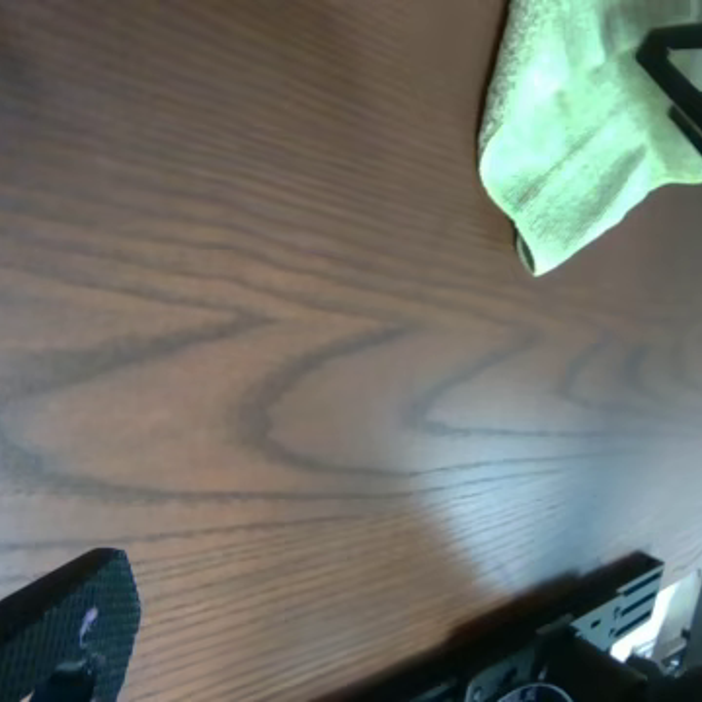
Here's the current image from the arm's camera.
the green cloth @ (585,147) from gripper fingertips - 13 inches
